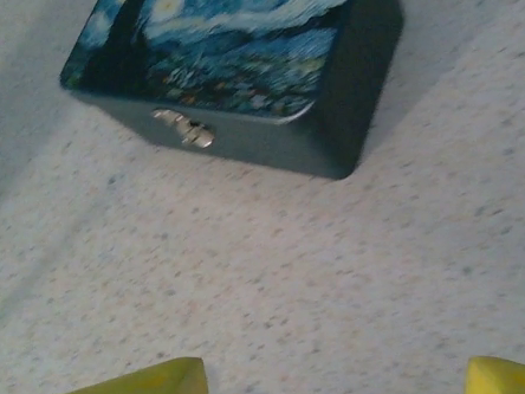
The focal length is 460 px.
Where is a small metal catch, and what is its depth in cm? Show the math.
Position in the image: (193, 133)
Endpoints: (153, 114), (211, 144)
Size in pixels = √((211 − 153)² + (144 − 114)²) = 65 px
Physical size ≈ 3.5 cm
Depth = focal length × physical size / size in pixels = 460 × 3.5 / 65 = 24.8 cm
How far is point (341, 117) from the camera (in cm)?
23.1
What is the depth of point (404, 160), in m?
0.26
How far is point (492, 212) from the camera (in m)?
0.24
